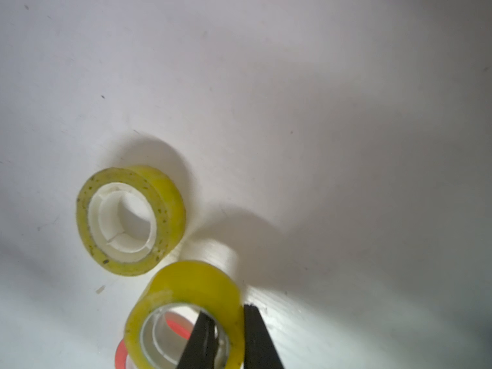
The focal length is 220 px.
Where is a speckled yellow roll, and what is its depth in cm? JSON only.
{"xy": [143, 180], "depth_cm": 9.2}
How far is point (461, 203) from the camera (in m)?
0.084
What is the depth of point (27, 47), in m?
0.110
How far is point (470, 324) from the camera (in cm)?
9.0
